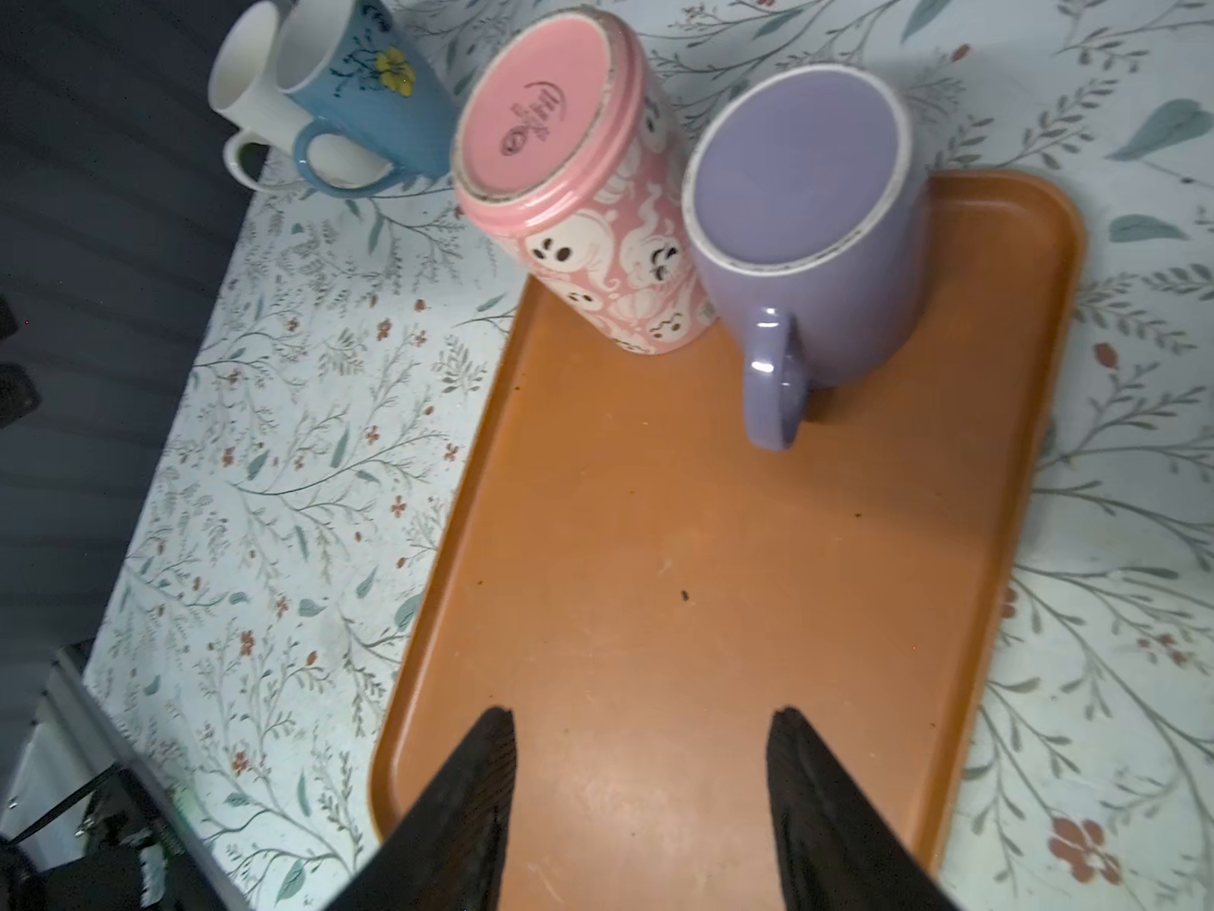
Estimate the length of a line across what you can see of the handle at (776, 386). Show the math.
True size: about 5.1 cm
Edge pixels: (776, 308), (776, 450)
Apparent size = 450 - 308 = 142 px
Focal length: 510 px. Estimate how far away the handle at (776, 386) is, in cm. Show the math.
Depth = focal length * true size / apparent size = 510 * 5.1 / 142 = 18.3 cm
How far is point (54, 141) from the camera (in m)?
0.471
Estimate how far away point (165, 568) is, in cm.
46.9
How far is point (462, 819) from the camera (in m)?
0.068
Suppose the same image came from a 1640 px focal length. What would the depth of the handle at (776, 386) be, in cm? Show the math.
Depth = focal length * true size / apparent size = 1640 * 5.1 / 142 = 58.9 cm
